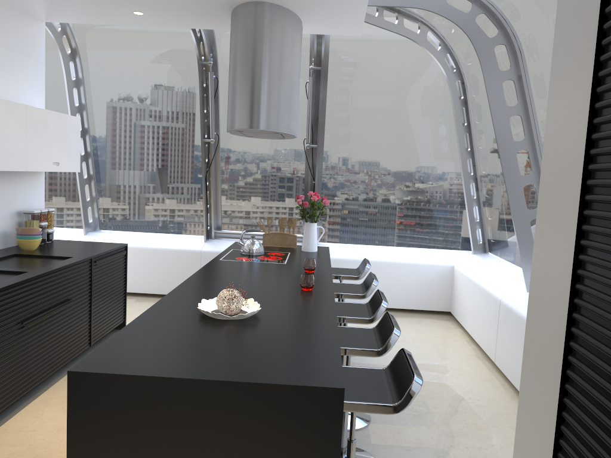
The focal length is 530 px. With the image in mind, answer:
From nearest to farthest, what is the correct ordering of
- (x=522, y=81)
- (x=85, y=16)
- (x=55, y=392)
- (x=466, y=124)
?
(x=55, y=392), (x=522, y=81), (x=85, y=16), (x=466, y=124)

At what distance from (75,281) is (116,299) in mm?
904

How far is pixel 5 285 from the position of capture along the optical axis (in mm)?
3151

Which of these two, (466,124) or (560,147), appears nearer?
(560,147)

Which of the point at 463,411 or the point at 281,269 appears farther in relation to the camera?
the point at 281,269

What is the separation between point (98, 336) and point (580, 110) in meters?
4.34

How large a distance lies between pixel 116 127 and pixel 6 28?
2.15m

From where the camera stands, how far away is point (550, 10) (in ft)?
11.8

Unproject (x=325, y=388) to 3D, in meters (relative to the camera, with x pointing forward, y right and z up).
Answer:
(1.90, 0.07, -0.57)

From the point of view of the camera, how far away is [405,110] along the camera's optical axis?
20.4 ft

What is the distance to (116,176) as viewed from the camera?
6693mm

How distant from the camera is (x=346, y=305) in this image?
3.59 metres

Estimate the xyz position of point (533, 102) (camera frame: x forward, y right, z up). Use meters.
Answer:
(4.29, 1.85, 1.03)

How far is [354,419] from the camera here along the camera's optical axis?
2249mm

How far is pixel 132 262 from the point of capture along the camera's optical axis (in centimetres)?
648

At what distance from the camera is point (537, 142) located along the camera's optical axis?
4.37 m

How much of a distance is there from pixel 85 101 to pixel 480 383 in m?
5.33

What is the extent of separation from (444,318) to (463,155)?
194cm

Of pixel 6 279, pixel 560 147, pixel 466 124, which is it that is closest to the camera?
pixel 560 147

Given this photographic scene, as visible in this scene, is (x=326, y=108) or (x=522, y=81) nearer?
(x=522, y=81)

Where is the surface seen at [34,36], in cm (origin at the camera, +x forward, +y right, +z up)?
(478, -244, 174)

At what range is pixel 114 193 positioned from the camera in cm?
678

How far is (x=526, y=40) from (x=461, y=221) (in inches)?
116
